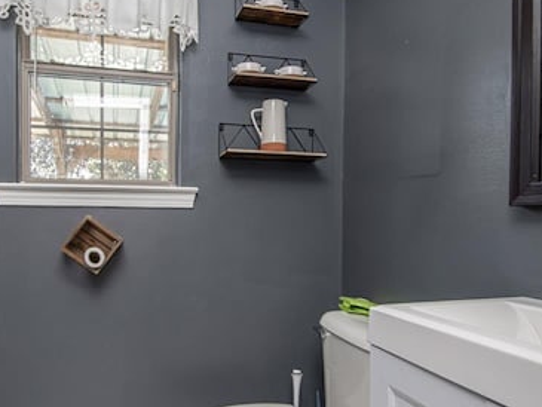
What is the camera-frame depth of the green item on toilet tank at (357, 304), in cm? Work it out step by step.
Edges: (338, 300), (374, 306)
Physical span across the view ~ 13.2 cm
Span in pixels = sqrt((374 - 338)**2 + (306 - 300)**2) = 36 px
Focal length ~ 430 px
Depth = focal length * physical span / span in pixels = 430 * 13.2 / 36 = 157.7 cm
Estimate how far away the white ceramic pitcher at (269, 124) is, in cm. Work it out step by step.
Edges: (269, 98), (269, 151)
Physical span across the view ~ 21.8 cm
Span in pixels = 151 - 98 = 53 px
Depth = focal length * physical span / span in pixels = 430 * 21.8 / 53 = 176.9 cm
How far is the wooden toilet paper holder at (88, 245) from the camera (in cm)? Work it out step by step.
Edges: (72, 232), (112, 260)
Physical span across the view ~ 19.2 cm
Span in pixels = sqrt((112 - 72)**2 + (260 - 232)**2) = 49 px
Depth = focal length * physical span / span in pixels = 430 * 19.2 / 49 = 168.5 cm
